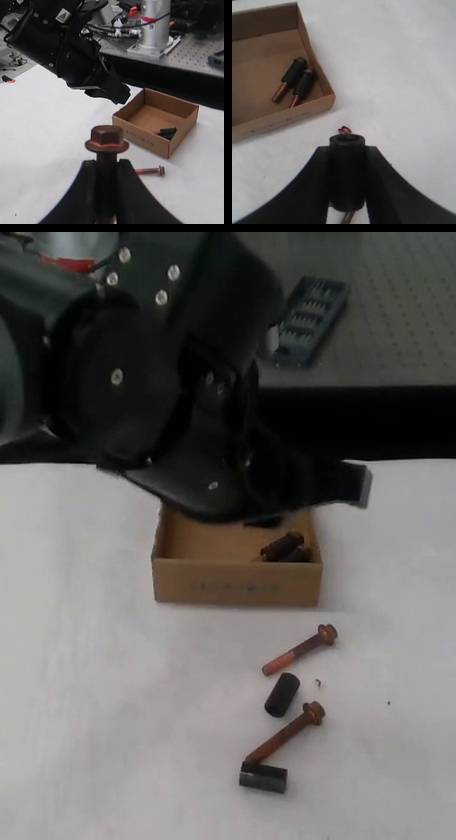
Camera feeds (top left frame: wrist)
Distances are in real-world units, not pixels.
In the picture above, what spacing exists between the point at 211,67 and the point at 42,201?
0.57 m

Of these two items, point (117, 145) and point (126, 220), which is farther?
point (117, 145)

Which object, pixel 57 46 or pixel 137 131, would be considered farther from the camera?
pixel 137 131

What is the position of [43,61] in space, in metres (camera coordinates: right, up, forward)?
(-0.096, 0.071, 0.338)

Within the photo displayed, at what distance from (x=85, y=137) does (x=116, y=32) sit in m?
0.49

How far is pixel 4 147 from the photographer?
0.59 metres

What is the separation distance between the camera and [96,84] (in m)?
0.36

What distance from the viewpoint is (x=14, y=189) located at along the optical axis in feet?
1.62

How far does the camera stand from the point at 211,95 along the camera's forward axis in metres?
0.71

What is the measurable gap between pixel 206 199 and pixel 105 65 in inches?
11.94

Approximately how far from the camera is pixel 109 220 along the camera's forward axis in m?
0.11

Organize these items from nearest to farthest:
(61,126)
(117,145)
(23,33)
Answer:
(117,145)
(23,33)
(61,126)

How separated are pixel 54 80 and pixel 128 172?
77.3cm

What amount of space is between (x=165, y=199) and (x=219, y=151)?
0.571 feet

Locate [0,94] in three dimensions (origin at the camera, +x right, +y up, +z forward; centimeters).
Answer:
(-35.8, 5.5, 77.8)

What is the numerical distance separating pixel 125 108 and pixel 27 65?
217.9 cm

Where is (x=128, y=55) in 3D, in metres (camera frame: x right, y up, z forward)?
(0.054, 0.190, 0.817)

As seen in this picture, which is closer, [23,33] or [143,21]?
[23,33]

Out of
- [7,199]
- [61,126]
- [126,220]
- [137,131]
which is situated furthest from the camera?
[61,126]

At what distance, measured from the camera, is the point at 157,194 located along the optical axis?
46.7cm

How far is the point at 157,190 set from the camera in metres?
0.47

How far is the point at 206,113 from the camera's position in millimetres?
640

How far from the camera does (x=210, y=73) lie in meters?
0.69
